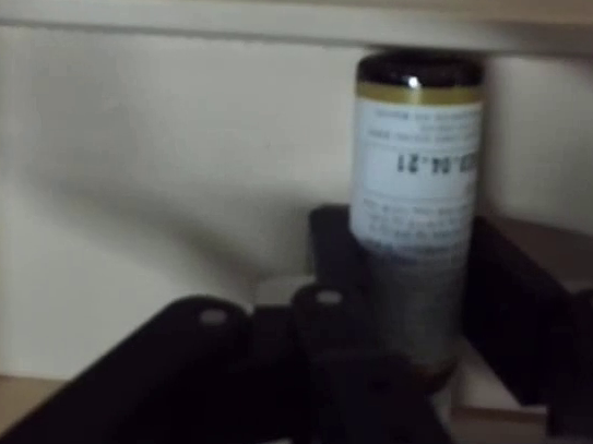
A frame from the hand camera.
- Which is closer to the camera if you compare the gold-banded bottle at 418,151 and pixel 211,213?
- the gold-banded bottle at 418,151
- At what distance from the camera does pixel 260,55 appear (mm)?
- 161 millimetres
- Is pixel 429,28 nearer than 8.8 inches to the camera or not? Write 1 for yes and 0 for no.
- 1
